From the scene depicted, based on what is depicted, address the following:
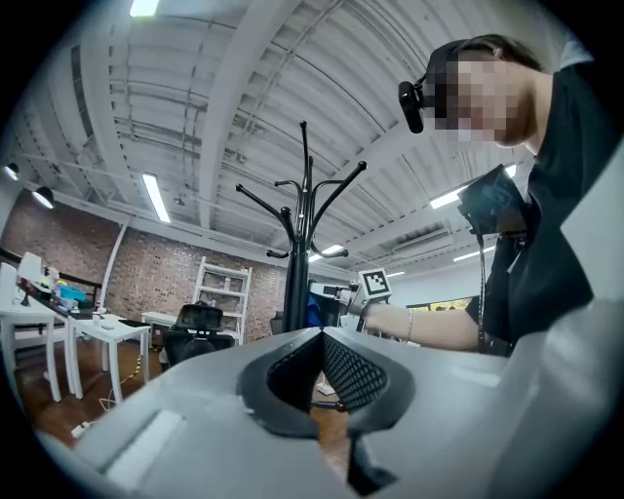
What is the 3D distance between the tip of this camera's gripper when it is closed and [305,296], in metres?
0.206

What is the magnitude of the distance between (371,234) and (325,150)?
2193 millimetres

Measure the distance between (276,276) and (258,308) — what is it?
37.90 inches

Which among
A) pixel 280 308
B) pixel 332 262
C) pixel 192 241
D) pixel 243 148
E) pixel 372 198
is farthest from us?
pixel 332 262

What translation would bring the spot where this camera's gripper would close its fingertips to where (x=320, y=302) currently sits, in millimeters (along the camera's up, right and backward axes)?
(-61, 0, -223)

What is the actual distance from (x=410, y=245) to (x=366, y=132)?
9.421ft

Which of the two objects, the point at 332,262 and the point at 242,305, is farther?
the point at 332,262

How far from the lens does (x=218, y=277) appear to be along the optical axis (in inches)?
116.09

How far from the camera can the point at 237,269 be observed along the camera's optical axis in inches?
129.83

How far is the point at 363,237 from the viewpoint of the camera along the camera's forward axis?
343.0 centimetres

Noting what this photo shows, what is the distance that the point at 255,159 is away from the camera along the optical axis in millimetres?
1673

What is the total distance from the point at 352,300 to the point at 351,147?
1876mm

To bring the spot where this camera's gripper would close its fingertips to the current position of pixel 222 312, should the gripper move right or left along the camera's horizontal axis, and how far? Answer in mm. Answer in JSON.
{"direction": "left", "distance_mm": 713}

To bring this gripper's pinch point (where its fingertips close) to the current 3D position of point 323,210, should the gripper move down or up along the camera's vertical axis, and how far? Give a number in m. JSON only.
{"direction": "up", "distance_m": 0.160}

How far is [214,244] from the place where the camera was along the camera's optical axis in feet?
10.071

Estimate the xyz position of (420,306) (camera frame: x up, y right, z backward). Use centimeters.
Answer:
(-186.9, 367.2, -440.9)

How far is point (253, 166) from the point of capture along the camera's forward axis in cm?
177.3

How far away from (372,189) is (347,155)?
0.730m

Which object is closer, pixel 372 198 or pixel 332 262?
pixel 372 198

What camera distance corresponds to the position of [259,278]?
358.0 cm

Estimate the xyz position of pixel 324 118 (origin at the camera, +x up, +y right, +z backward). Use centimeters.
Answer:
(142.0, 7.7, -121.4)

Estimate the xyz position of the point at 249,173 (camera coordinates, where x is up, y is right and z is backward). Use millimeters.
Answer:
(1172, -991, -1885)

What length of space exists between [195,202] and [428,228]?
5031mm

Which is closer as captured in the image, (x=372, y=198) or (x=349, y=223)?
(x=372, y=198)

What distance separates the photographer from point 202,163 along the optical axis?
4.211 feet

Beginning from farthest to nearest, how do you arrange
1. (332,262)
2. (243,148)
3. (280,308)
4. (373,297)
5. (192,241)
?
(332,262) → (280,308) → (192,241) → (243,148) → (373,297)

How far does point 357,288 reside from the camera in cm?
30.6
